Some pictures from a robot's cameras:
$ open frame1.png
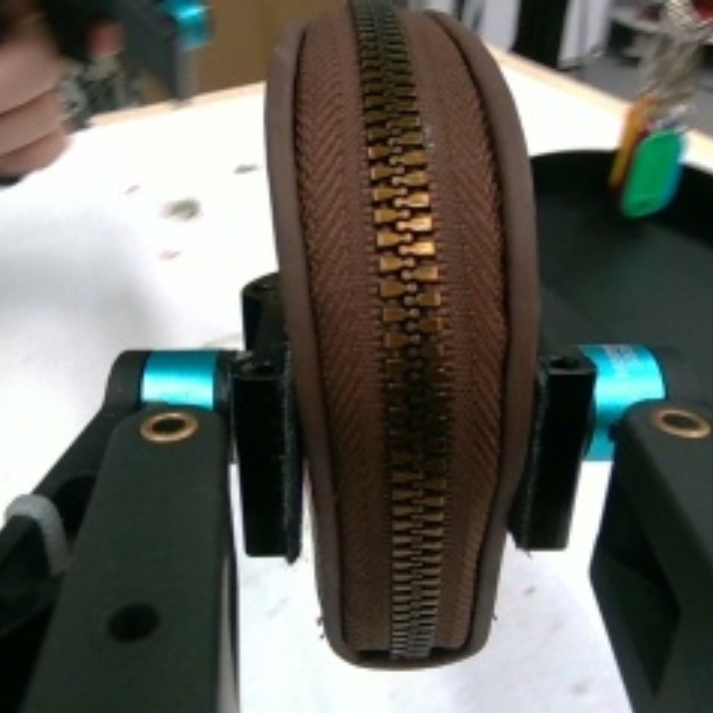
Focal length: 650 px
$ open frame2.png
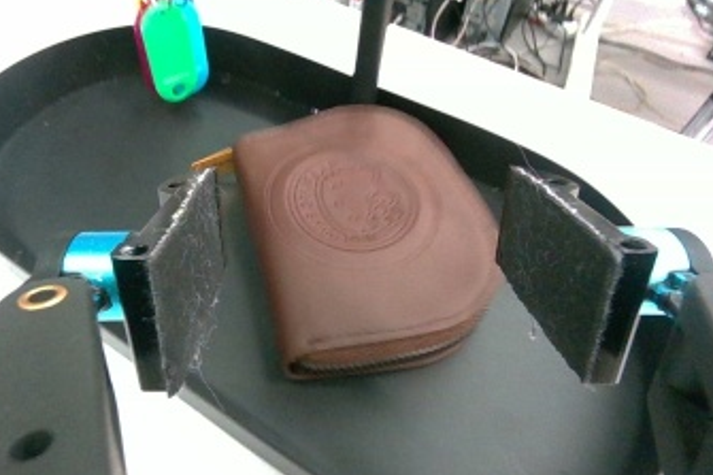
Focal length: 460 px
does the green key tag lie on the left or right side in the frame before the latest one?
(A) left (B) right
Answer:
(B) right
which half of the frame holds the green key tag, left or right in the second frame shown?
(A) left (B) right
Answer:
(A) left
